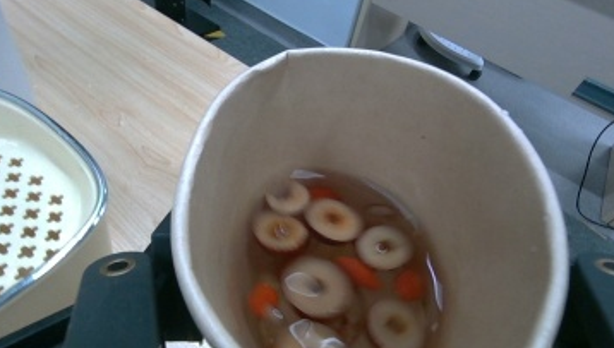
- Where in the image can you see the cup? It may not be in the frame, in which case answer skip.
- x=376, y=136
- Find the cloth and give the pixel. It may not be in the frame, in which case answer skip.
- skip
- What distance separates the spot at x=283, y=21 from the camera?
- 66.4 in.
